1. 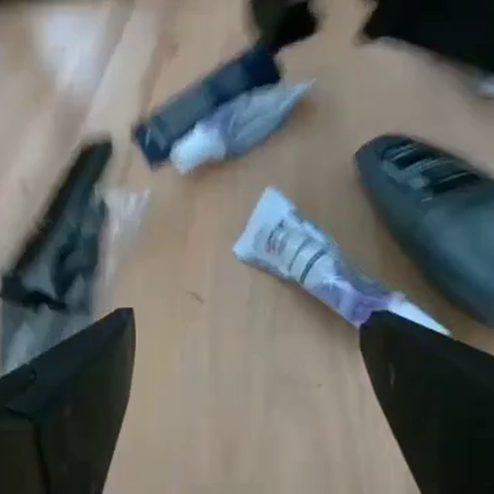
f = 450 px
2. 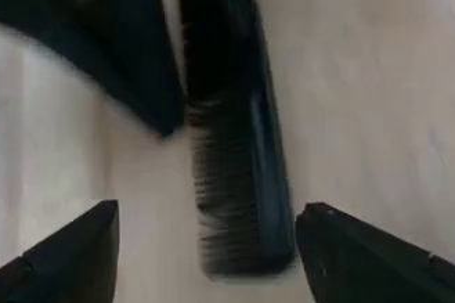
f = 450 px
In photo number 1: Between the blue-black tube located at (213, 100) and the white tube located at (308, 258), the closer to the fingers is the white tube.
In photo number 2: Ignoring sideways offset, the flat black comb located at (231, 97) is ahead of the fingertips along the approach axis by 1.5 in.
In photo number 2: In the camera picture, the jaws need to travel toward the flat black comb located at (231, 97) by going up.
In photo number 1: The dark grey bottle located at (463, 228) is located 3.9 in from the end effector's fingertips.
